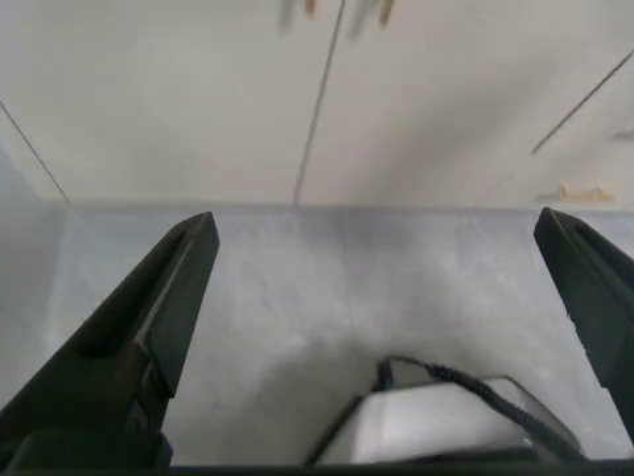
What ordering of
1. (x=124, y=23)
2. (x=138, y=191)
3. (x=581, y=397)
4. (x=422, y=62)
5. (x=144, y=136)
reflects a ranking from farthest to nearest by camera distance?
(x=581, y=397), (x=138, y=191), (x=144, y=136), (x=422, y=62), (x=124, y=23)

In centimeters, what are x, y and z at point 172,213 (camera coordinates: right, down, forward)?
(-30.6, -5.1, 93.7)

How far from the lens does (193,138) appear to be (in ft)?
2.171

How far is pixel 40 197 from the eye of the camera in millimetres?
747

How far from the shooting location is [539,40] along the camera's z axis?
0.532 metres

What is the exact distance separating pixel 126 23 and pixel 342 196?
18.99 inches

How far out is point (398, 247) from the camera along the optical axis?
99.6 cm

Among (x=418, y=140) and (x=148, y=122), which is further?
(x=418, y=140)

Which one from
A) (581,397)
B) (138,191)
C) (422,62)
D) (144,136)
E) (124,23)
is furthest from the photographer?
(581,397)

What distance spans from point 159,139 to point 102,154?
0.310 feet

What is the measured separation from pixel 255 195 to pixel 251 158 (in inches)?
4.64

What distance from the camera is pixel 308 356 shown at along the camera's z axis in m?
0.856

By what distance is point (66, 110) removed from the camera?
58.9 cm

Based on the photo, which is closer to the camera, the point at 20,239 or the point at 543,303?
the point at 20,239

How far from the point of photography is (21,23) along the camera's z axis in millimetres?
473

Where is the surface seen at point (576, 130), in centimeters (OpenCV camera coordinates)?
(44.8, -18.6, 71.1)

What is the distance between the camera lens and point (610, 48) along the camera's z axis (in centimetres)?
55.0

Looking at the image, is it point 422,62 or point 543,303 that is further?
point 543,303

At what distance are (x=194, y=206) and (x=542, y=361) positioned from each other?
83.8cm

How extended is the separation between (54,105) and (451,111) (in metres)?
0.549

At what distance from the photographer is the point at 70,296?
832mm

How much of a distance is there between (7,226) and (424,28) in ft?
2.127

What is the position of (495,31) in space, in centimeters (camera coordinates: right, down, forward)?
(22.1, -25.5, 51.6)
